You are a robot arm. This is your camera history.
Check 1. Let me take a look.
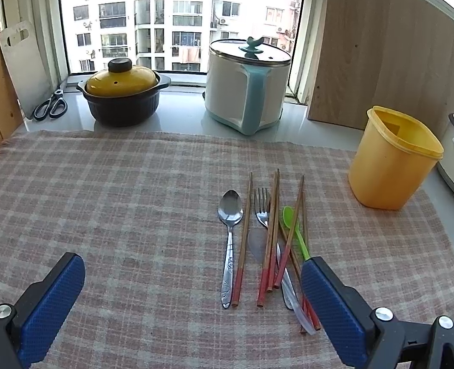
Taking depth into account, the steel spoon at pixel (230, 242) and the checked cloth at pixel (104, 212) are seven inches apart.
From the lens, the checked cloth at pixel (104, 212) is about thirteen inches away.
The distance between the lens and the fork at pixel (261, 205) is fifteen inches.
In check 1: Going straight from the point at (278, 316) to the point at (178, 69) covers twenty-five inches.
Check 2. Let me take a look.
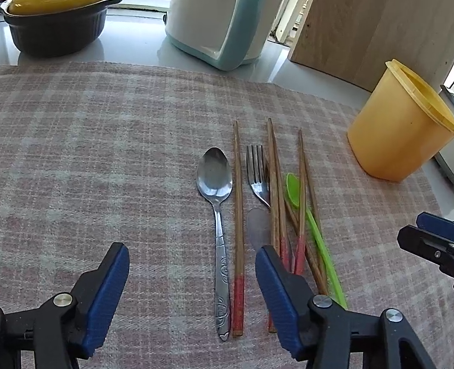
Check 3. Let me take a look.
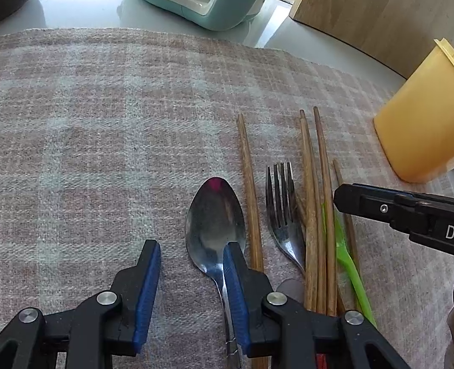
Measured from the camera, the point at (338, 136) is nine inches away.
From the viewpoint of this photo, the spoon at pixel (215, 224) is five inches away.
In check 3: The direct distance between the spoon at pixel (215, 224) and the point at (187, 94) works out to four inches.
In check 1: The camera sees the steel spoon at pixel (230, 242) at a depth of thirteen inches.
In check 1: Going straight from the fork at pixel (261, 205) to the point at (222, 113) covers nine inches.
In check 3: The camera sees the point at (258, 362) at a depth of five inches.
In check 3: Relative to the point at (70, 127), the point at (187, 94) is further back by two inches.
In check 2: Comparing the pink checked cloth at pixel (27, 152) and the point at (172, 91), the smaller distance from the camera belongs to the pink checked cloth at pixel (27, 152).
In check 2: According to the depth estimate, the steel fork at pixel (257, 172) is ten inches from the camera.
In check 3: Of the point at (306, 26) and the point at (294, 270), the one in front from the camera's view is the point at (294, 270).
